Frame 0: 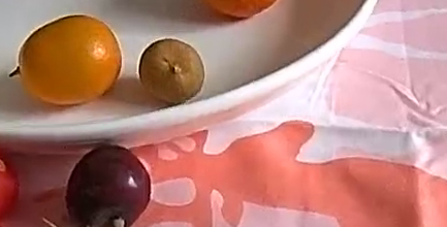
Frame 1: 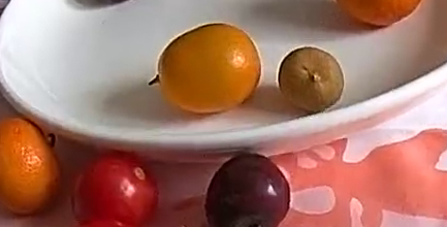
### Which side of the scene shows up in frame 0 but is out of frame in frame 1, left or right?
right

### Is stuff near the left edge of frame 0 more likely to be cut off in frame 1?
no

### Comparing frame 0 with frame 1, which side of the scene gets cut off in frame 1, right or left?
right

